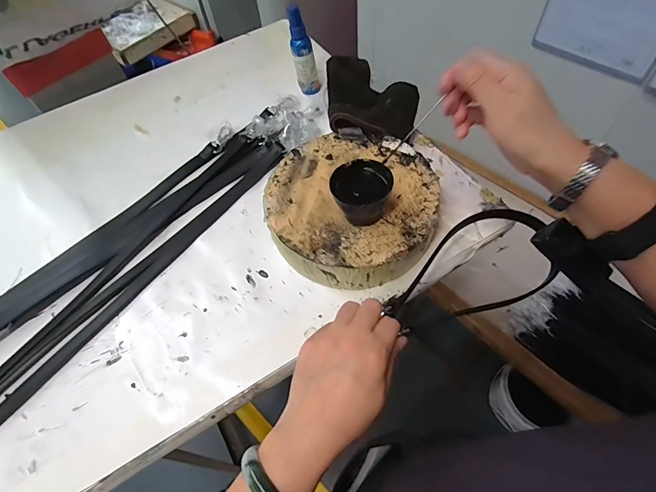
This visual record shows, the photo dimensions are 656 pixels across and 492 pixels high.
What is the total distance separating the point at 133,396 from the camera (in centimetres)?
38.4

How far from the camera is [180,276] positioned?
457 millimetres

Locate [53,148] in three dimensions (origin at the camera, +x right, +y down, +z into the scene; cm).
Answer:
(-43.1, -15.4, 59.3)

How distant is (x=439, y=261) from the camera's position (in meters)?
0.437

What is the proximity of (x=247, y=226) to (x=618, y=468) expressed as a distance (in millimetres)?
408

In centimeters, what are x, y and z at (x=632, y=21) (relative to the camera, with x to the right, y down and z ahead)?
(51.7, -38.2, 64.2)

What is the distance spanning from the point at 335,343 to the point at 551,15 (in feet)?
2.625

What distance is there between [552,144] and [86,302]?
506 millimetres

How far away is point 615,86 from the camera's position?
2.372 ft

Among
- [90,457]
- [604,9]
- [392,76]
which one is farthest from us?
[392,76]

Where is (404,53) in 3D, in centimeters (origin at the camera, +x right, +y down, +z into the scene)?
(21.0, -52.6, 103.1)

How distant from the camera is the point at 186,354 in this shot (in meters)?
0.402

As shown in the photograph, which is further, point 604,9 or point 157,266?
point 604,9

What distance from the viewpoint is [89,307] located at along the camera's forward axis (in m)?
0.444

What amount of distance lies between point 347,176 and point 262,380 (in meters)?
0.227

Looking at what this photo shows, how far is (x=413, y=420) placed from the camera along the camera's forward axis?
1130 mm

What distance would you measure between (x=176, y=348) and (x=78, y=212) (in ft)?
0.909

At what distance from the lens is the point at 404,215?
0.415 meters

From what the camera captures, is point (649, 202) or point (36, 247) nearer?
point (649, 202)

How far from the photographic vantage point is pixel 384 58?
108.2 cm

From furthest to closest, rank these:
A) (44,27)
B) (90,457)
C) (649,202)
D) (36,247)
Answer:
(44,27) > (36,247) > (90,457) > (649,202)

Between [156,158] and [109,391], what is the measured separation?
0.334 m

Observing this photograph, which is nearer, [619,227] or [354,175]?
[619,227]
